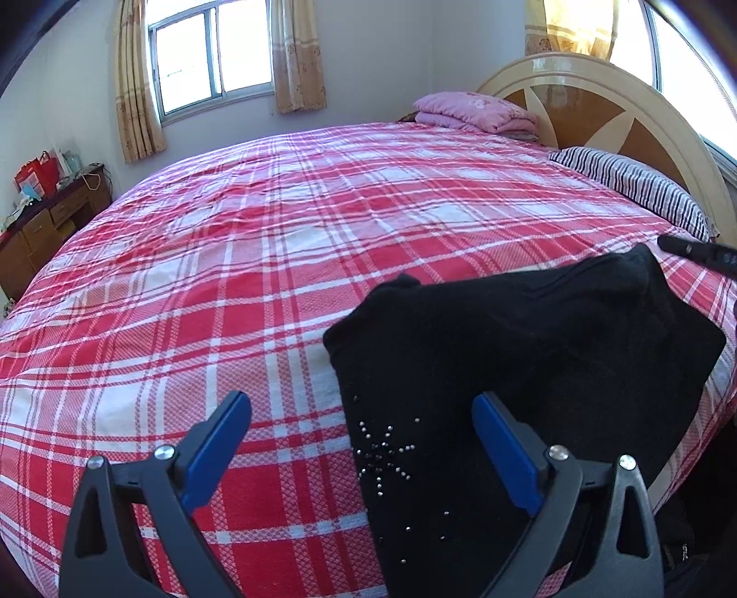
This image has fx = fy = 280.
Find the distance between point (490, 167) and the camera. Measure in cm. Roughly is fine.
Approx. 50 cm
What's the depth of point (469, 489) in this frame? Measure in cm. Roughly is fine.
Approx. 9 cm
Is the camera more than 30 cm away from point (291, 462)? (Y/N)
N
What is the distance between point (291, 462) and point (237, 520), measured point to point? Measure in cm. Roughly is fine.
Approx. 4 cm
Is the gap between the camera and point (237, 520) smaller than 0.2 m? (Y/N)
Y
